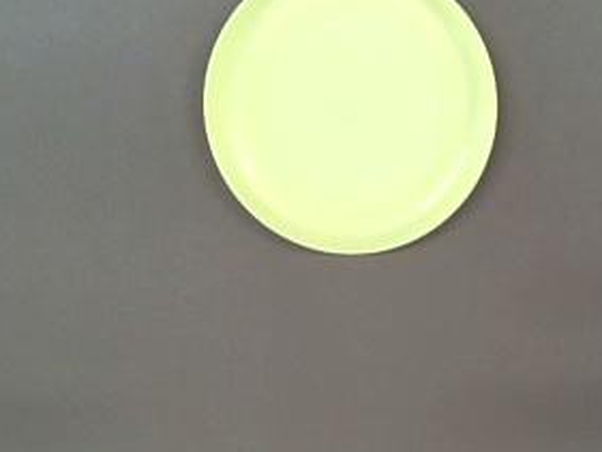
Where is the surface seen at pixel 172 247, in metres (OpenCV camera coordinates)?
(-0.085, 0.016, 0.575)

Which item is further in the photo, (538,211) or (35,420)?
(35,420)

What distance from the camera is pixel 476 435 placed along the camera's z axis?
0.576 m

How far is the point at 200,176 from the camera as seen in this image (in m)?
0.564

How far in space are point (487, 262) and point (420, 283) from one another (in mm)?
47

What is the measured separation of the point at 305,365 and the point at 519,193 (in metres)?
0.189

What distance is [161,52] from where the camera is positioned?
0.553 m

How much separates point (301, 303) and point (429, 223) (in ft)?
0.343

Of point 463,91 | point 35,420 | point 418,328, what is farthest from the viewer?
point 35,420

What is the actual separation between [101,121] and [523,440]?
0.362m

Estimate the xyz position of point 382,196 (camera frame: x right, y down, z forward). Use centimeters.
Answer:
(5.5, -1.9, 55.0)

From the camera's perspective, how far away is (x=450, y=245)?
55.5 cm

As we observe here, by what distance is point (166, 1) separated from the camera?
54.7 centimetres

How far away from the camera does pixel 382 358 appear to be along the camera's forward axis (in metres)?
0.573

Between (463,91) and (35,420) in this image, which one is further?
(35,420)

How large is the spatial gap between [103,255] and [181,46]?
14.9cm

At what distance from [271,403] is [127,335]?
0.111 meters

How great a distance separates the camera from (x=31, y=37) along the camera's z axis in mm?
560

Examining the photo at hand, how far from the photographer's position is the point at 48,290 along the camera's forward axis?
23.22 inches

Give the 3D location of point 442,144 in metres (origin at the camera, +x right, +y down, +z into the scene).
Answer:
(0.092, -0.052, 0.539)

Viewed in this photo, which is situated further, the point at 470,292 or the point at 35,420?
the point at 35,420

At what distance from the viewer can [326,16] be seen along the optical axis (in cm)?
53.2

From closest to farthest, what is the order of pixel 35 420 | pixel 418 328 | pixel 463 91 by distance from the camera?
pixel 463 91 < pixel 418 328 < pixel 35 420
